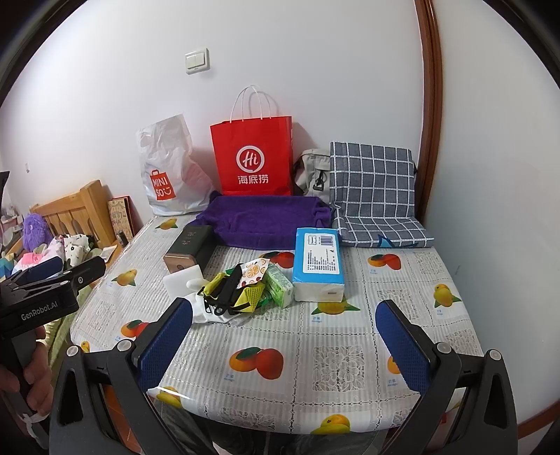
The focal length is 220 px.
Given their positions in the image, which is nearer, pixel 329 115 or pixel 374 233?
pixel 374 233

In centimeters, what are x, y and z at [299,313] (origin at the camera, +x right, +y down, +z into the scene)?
(2.7, 13.1, 36.1)

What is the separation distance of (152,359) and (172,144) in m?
0.610

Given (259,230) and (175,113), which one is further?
(175,113)

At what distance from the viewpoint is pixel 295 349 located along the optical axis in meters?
0.306

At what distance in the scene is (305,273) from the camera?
364mm

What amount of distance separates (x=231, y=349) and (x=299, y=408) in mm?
144

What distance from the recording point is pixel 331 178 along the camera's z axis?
1.839ft

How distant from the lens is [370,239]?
0.482m

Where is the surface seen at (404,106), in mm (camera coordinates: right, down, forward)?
(413, -453, 558)

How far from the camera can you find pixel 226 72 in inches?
21.31

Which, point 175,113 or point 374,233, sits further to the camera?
point 175,113

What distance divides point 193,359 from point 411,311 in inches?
15.46

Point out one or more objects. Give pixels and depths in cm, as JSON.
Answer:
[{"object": "purple towel", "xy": [266, 221], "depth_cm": 60.3}, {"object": "blue tissue pack", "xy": [317, 263], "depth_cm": 38.1}, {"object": "fruit-print mask", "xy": [254, 271], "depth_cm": 37.6}, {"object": "yellow-and-black pouch", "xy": [231, 291], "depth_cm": 36.3}, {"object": "white sponge block", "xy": [180, 280], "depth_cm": 37.2}]

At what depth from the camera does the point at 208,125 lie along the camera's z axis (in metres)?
0.654

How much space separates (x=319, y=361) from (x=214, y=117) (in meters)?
0.760

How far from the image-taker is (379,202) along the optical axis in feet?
1.883

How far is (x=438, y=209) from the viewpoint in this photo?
61.3 cm
